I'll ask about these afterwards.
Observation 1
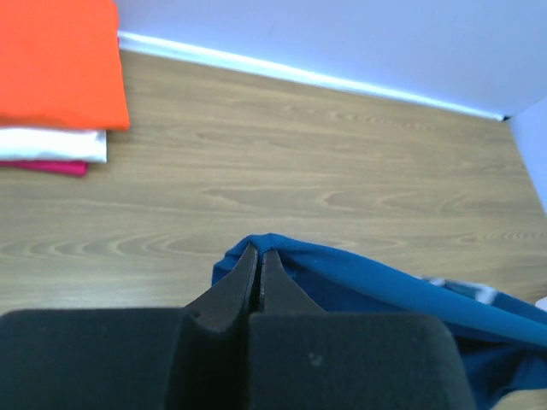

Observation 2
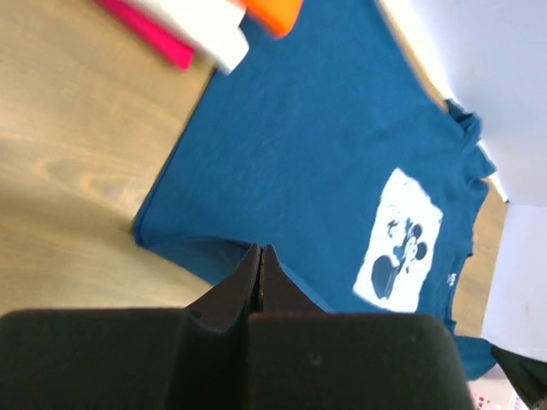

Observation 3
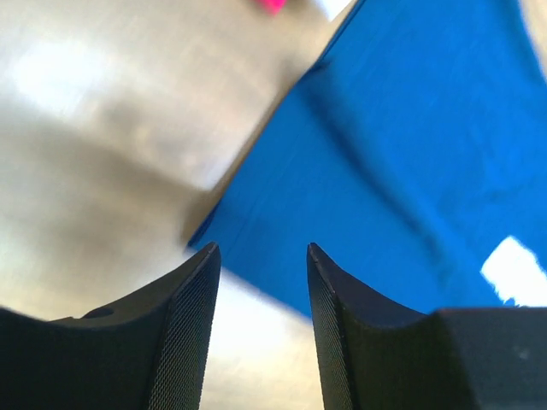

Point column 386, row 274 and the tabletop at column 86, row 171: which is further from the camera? Point column 386, row 274.
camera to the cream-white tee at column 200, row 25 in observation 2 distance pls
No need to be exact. ~195 millimetres.
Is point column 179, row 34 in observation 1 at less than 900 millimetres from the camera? Yes.
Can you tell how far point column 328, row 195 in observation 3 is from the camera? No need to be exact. ~224 millimetres.
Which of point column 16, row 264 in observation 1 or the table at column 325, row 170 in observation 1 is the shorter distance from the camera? Point column 16, row 264 in observation 1.
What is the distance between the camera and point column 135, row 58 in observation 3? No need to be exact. ~158 millimetres.
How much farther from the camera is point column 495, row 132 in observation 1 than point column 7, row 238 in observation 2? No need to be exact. 607 millimetres.
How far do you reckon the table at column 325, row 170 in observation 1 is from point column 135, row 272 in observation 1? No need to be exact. ~324 millimetres.
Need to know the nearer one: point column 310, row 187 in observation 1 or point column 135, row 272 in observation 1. Point column 135, row 272 in observation 1.
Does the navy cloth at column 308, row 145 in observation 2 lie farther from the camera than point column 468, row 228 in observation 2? No.
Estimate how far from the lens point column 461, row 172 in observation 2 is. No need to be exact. ~568 millimetres.
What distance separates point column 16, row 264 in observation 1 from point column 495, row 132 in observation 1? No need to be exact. ~932 millimetres.
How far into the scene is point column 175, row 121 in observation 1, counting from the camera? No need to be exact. ~487 millimetres.
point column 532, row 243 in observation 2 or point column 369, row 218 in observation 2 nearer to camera Point column 369, row 218 in observation 2.
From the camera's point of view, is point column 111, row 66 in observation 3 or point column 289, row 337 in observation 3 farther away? Point column 289, row 337 in observation 3.
